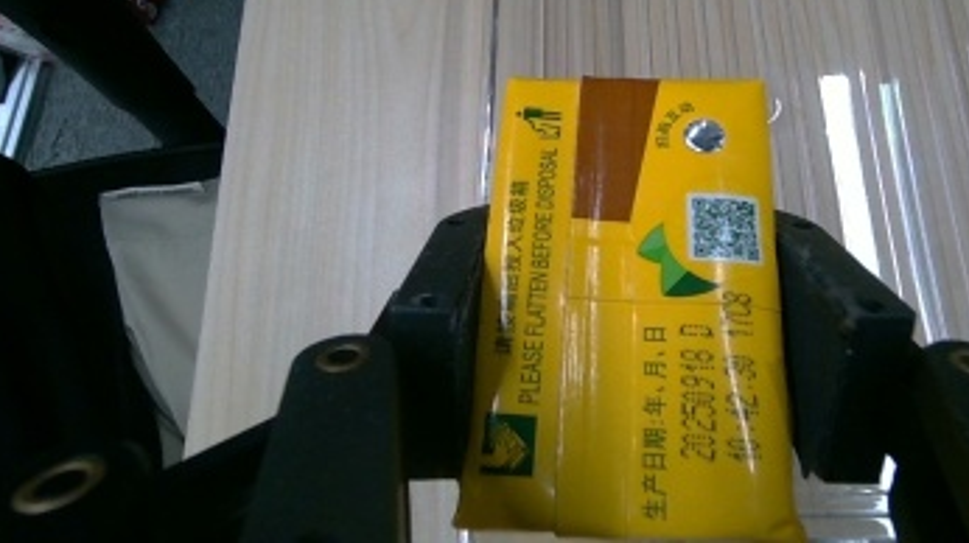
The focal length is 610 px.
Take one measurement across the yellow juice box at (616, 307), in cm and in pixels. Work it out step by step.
True span ≈ 3.7 cm
Endpoints: (483, 305), (777, 310)
Span in pixels = sqrt((777 - 483)^2 + (310 - 305)^2) = 294 px
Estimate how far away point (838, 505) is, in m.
0.171
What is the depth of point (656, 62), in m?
0.221
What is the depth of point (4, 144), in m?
1.022
